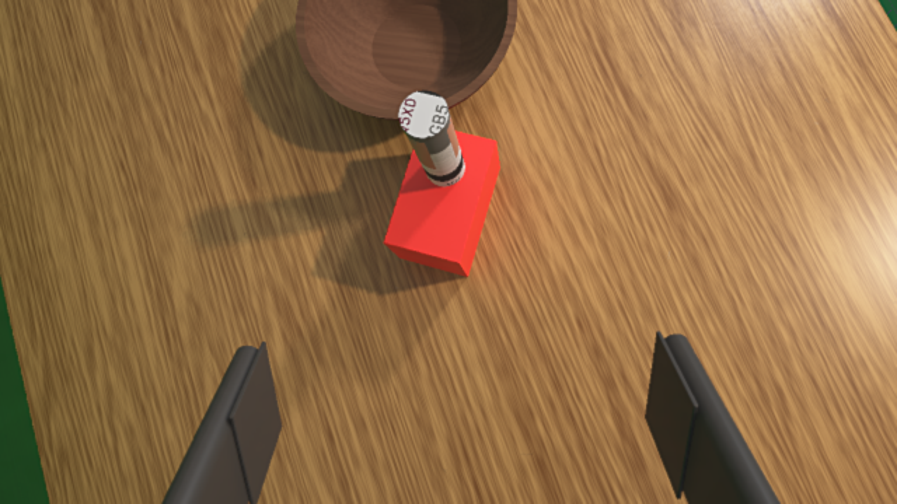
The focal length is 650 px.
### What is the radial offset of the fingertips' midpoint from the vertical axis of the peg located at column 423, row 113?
Approx. 10.9 cm

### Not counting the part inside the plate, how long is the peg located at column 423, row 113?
Approx. 7.0 cm

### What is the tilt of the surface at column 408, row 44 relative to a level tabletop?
Approx. 0°

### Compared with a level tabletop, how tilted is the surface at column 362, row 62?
Approx. 41°

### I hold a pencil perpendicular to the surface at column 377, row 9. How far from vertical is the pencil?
Approx. 40°

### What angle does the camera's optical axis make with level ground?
Approx. 77°

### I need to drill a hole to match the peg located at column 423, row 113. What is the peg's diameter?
Approx. 2.0 cm

